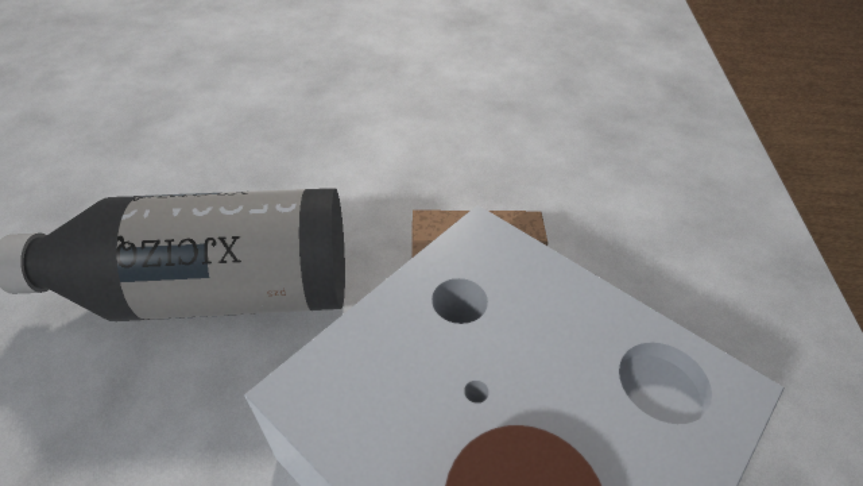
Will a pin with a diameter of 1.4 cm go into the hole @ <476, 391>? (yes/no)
no

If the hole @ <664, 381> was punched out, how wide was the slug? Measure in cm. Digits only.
3.3

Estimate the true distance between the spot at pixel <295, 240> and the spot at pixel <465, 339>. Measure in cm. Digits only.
9.4

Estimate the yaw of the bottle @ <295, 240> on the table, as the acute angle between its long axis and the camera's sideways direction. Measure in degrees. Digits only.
5

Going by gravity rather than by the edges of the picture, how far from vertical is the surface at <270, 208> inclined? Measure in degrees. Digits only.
89

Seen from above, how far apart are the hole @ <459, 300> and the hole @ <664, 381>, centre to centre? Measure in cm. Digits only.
8.3

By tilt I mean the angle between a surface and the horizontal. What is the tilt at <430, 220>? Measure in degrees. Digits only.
0

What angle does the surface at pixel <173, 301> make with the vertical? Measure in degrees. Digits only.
4

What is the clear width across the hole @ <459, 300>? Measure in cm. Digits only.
2.3

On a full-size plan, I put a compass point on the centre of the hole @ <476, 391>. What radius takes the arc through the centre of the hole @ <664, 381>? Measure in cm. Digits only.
7.0

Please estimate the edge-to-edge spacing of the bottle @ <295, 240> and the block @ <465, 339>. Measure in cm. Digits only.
2.8

